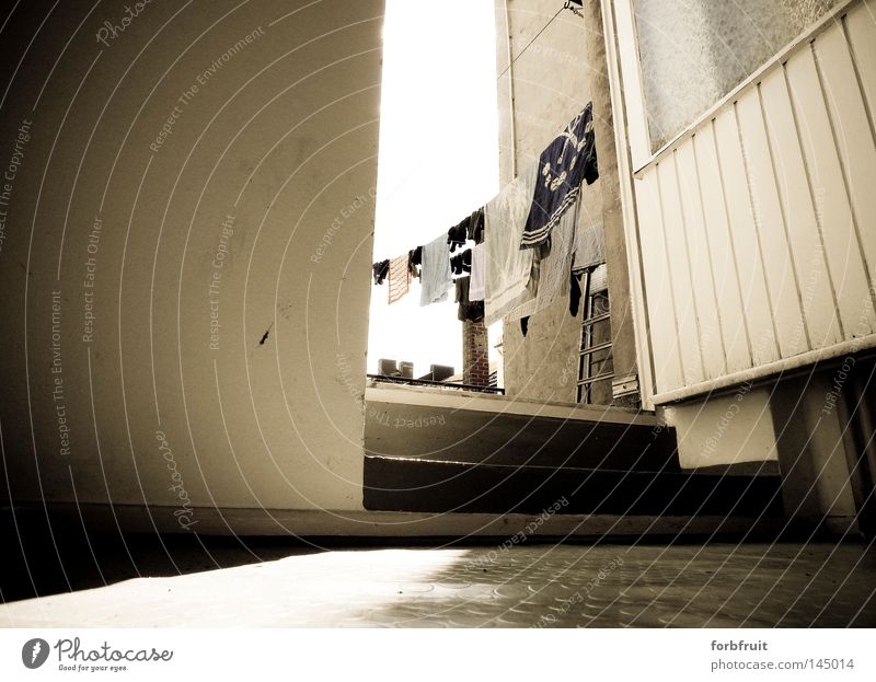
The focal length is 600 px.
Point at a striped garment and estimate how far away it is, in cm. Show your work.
Pixel: (561, 177)
Endpoints: (529, 247), (591, 102)
Size in pixels = sqrt((591 - 529)**2 + (247 - 102)**2) = 158 px
Actual size ~ 107.6 cm
Depth = focal length * actual size / size in pixels = 600 * 107.6 / 158 = 408.6 cm
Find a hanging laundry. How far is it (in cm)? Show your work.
Pixel: (507, 246)
Endpoints: (499, 319), (527, 168)
Size in pixels = sqrt((527 - 499)**2 + (319 - 168)**2) = 154 px
Actual size ~ 115.3 cm
Depth = focal length * actual size / size in pixels = 600 * 115.3 / 154 = 449.2 cm
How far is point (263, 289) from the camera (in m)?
1.974
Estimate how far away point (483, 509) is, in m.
2.104
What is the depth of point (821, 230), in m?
2.273
